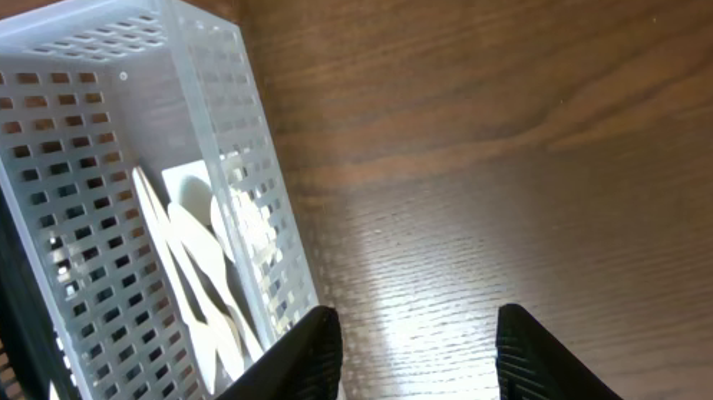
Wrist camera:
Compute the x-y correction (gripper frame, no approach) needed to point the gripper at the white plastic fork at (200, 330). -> You'd move 15.3 centimetres to the left and 17.2 centimetres down.
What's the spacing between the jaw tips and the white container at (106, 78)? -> About 31.6 centimetres straight-line.
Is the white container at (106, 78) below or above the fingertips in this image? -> In the image, the white container at (106, 78) is above the fingertips.
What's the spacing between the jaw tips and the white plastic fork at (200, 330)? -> About 29.5 centimetres straight-line.
